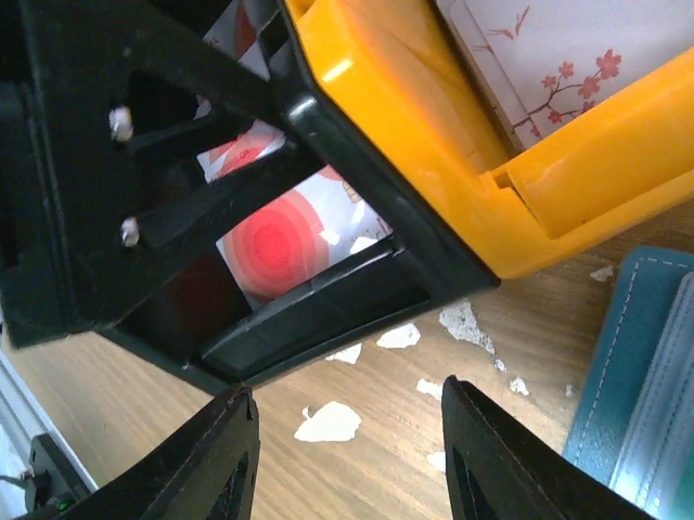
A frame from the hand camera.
what depth is the point at (512,405) at
(1) 45.2 cm
(2) 12.9 cm
(3) 84.4 cm
(4) 24.2 cm
Answer: 2
how far the point at (485,63) from the point at (512,405)
(1) 5.0 cm
(2) 10.1 cm
(3) 2.5 cm
(4) 20.2 cm
Answer: 2
Out of the point at (428,49) and the point at (198,429), which is closer in?
(1) the point at (428,49)
(2) the point at (198,429)
Answer: 2
Estimate how far from the lens the point at (324,301) is.
(1) 21.3 cm
(2) 38.4 cm
(3) 11.8 cm
(4) 69.3 cm
Answer: 3
From the camera, how far is the point at (474,334)?
(1) 20.6 cm
(2) 9.1 cm
(3) 30.9 cm
(4) 13.7 cm
Answer: 4
